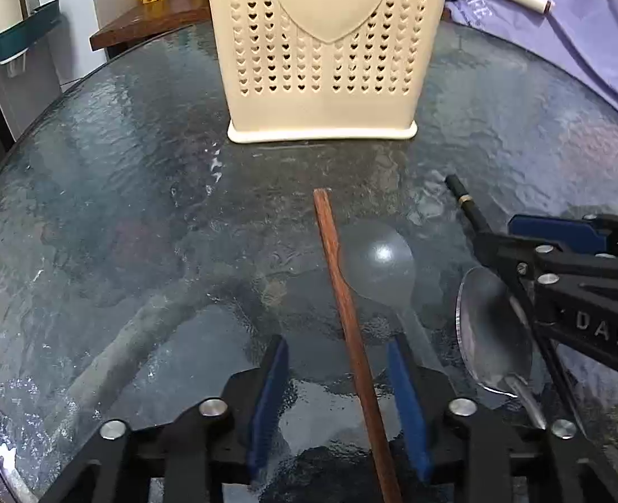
### Given 4 inches, is the surface at (238, 55) nearer the camera than that?
Options: No | Yes
No

### Which is nearer to the camera, would you say: the surface at (600, 328) or the surface at (507, 197)?
Options: the surface at (507, 197) | the surface at (600, 328)
the surface at (600, 328)

### Say the depth of the surface at (409, 91).
Options: 5.5 inches | 11.2 inches | 7.8 inches
7.8 inches

